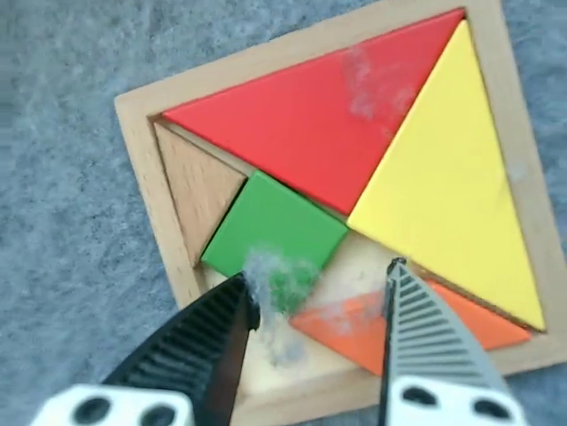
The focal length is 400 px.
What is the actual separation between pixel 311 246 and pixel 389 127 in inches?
1.70

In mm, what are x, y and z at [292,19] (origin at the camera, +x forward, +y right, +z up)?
(129, 3, 62)

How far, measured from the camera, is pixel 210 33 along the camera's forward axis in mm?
133

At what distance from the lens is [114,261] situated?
0.478ft

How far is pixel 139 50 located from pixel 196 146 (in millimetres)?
41

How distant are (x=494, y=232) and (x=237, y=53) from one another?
0.095m

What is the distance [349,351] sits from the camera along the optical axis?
12.9 cm

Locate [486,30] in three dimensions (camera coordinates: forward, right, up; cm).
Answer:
(11.5, 5.8, 5.2)

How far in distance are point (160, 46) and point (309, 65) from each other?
52 mm

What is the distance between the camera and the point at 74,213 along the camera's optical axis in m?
0.145

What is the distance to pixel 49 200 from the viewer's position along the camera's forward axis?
0.478 feet

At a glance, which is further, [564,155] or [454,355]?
[564,155]

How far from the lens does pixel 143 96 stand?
12.8 centimetres

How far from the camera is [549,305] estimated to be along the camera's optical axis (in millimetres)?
121

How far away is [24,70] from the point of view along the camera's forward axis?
14.2 centimetres

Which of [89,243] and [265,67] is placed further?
[89,243]

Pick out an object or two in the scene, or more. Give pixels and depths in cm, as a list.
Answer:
- tray (143, 116): 12.9 cm
- green square (275, 226): 12.7 cm

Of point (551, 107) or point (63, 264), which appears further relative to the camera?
point (63, 264)
